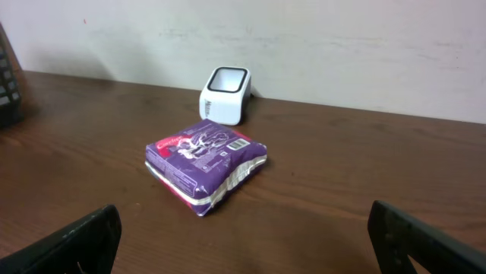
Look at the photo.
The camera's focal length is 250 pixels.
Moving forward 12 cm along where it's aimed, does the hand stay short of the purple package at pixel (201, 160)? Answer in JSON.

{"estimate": true}

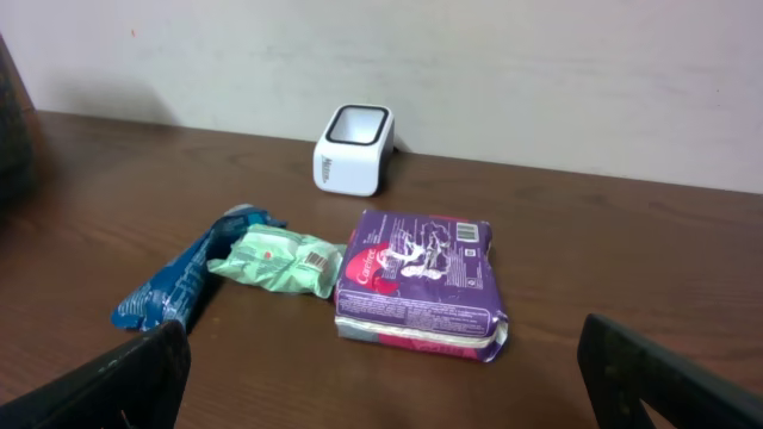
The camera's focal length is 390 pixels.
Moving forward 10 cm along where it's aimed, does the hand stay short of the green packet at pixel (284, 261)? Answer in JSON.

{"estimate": true}

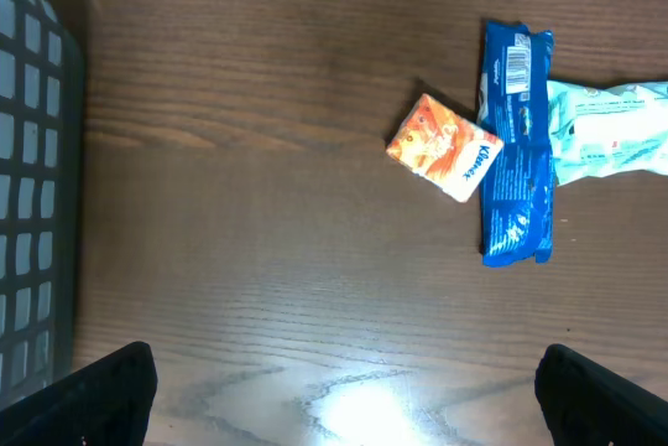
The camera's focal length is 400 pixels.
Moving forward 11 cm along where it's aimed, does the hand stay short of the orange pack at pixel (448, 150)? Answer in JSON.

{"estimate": true}

